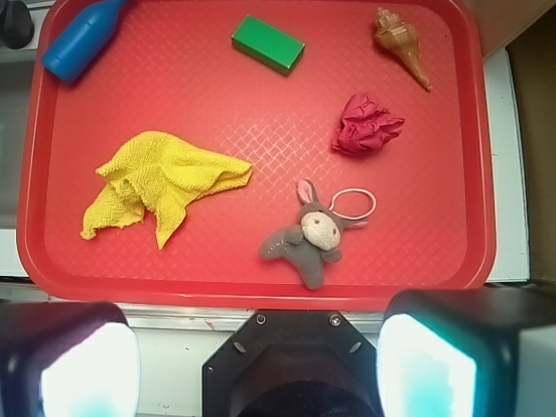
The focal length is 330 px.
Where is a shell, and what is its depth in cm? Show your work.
Location: (397, 35)
Opposite edges: (397, 56), (417, 35)
Size in pixels = sqrt((417 - 397)**2 + (56 - 35)**2) = 29 px
Actual size ~ 2.4 cm
Depth = focal length * actual size / size in pixels = 330 * 2.4 / 29 = 27.3 cm
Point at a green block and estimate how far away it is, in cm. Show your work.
Location: (271, 46)
Opposite edges: (237, 28), (297, 61)
Size in pixels = sqrt((297 - 237)**2 + (61 - 28)**2) = 68 px
Actual size ~ 6.4 cm
Depth = focal length * actual size / size in pixels = 330 * 6.4 / 68 = 31.1 cm
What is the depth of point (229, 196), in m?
0.297
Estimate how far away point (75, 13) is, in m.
0.324
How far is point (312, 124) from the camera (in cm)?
30.2
